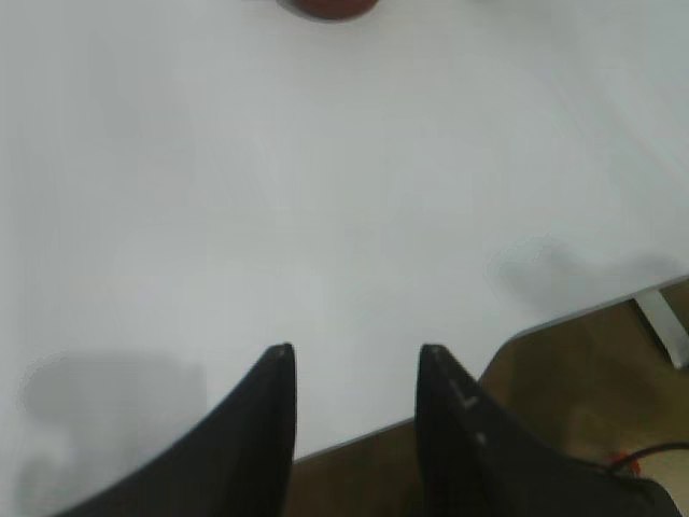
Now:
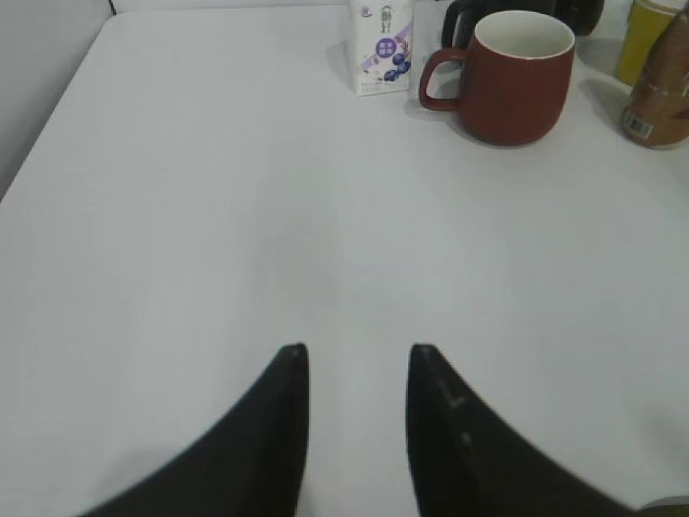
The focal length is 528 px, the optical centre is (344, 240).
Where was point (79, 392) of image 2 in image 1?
out of view
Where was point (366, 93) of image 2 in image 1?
out of view
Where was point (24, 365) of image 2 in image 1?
out of view
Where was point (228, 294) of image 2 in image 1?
[76, 248]
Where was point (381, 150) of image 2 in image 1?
[210, 43]
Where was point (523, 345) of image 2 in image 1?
[389, 228]
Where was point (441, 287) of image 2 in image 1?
[303, 188]
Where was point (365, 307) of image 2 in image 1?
[230, 227]
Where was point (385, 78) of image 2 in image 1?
out of view
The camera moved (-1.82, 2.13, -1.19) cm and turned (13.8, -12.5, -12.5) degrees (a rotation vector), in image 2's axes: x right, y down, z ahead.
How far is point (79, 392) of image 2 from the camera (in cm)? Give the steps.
Same point in image 1: out of view, so can't triangulate
Depth by eye ≈ 31.1 cm
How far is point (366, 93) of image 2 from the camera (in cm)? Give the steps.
Same point in image 1: out of view, so can't triangulate
Depth by eye ≈ 51.0 cm
